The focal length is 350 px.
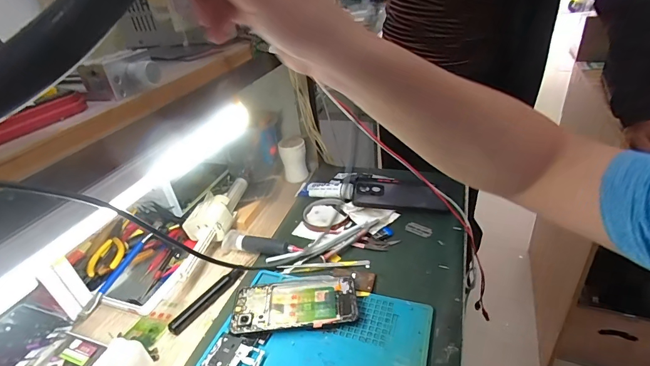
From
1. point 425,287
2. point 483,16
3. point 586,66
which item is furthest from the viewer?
point 586,66

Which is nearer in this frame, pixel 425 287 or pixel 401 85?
pixel 401 85

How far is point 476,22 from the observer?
2.785 ft

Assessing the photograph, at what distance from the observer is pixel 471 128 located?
0.906 feet

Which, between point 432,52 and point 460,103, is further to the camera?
point 432,52

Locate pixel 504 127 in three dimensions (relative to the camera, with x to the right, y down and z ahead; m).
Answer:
(0.141, -0.044, 0.277)

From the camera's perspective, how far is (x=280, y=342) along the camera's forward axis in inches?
16.54

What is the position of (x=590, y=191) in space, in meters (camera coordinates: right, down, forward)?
(0.217, 0.007, 0.287)

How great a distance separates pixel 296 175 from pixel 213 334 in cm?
35.9

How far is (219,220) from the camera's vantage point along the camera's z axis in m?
0.566

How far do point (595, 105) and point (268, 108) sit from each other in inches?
33.69

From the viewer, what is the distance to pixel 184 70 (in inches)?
13.79

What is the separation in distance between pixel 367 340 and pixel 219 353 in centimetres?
17.5

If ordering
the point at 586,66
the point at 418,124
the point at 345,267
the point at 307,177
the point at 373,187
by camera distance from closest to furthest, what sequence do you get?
1. the point at 418,124
2. the point at 345,267
3. the point at 373,187
4. the point at 307,177
5. the point at 586,66

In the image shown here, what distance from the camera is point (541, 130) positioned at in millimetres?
295

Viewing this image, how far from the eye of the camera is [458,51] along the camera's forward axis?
0.822 meters

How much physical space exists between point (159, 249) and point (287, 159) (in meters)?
0.279

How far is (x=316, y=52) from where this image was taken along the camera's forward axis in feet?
0.762

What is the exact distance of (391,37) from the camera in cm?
90.7

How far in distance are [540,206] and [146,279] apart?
0.542m

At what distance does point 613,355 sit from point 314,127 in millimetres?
1087

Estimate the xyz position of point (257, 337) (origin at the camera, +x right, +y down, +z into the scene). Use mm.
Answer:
(-82, 186, 424)

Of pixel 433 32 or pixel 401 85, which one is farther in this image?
pixel 433 32
